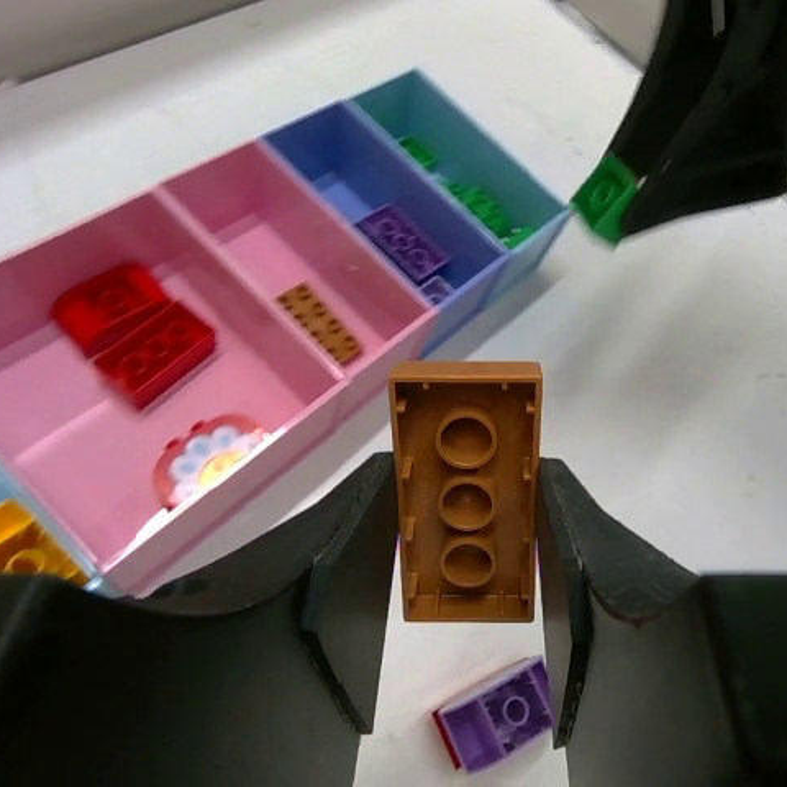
**Question:** Seen from the camera, does reaching the red lego at x=154, y=356 from its right put the hand between the orange lego at x=464, y=418 and the red lego at x=154, y=356?
**Answer:** yes

**Question:** Tap the red lego at x=154, y=356 on its left side, camera view. Does the red lego at x=154, y=356 end up closer or farther, relative to the orange lego at x=464, y=418?
**Answer:** closer

**Question:** Is the claim 'the orange lego at x=464, y=418 is nearer the camera than the red lego at x=154, y=356' true?
**Answer:** yes

